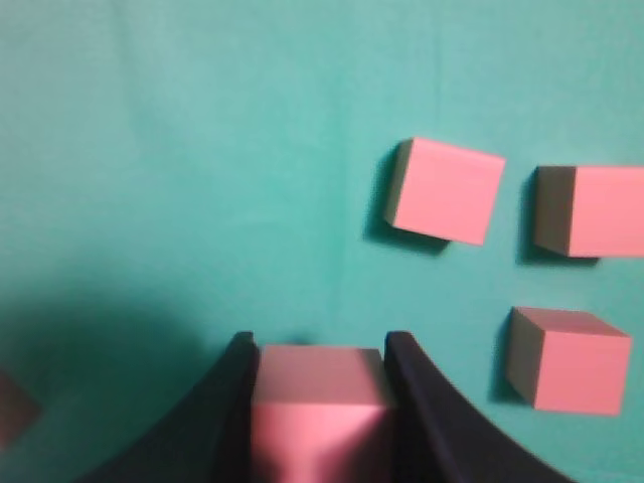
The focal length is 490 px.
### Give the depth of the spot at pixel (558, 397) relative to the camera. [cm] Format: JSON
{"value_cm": 17.7}

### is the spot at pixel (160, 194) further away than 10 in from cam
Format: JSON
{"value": false}

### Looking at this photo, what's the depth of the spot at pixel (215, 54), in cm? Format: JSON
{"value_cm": 18.3}

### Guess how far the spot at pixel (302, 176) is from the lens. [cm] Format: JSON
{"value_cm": 19.2}

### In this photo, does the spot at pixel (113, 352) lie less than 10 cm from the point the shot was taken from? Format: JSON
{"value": false}

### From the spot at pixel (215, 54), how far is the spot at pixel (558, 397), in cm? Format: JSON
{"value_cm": 17.5}

